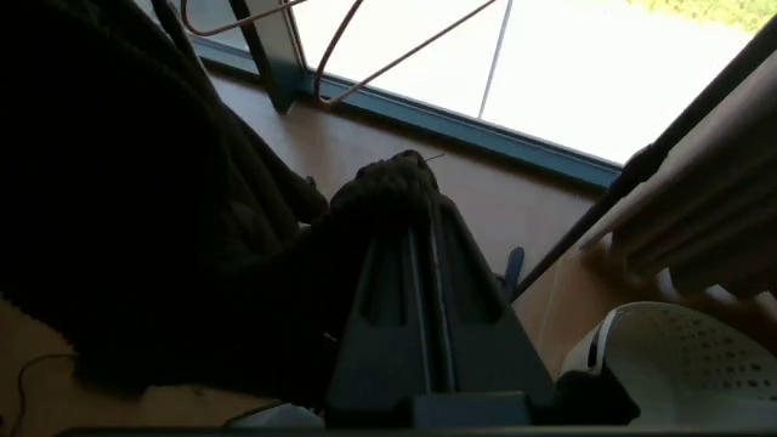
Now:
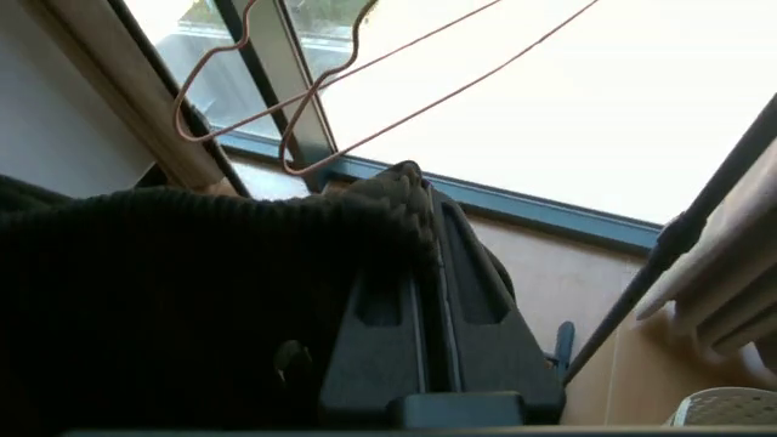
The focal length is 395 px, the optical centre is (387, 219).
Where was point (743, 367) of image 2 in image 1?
[657, 288]
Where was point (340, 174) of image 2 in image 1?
[305, 92]
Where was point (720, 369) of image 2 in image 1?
[639, 291]
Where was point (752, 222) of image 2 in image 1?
[691, 165]
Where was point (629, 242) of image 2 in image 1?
[581, 179]
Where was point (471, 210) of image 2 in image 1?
[438, 137]
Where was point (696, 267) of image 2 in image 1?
[637, 204]
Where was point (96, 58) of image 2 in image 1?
out of view
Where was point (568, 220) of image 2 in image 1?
[529, 155]
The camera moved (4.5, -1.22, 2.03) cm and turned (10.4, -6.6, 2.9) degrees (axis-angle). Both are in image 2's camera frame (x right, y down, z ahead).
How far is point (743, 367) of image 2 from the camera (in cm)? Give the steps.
Same point in image 1: (657, 288)
Lens distortion: small
With the camera's turn undone = (657, 288) rotated by (-10.4, 6.6, -2.9) degrees = (752, 359)
Disparity in x = 752 - 743 = 9 px, too small to triangulate
Depth: about 113.3 cm
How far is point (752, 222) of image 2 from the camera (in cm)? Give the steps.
Same point in image 1: (691, 165)
Lens distortion: small
With the camera's turn undone = (691, 165) rotated by (-10.4, 6.6, -2.9) degrees = (765, 217)
Disparity in x = 765 - 752 = 13 px
Pixels from centre = 765 - 387 = 378 px
Depth = (focal length * move right - pixels from centre * move ahead) / disparity = (395 * 4.5 - 378 * 2.03) / 13 = (1777.5 - 767.34) / 13 = 1010.16 / 13 = 77.7 cm
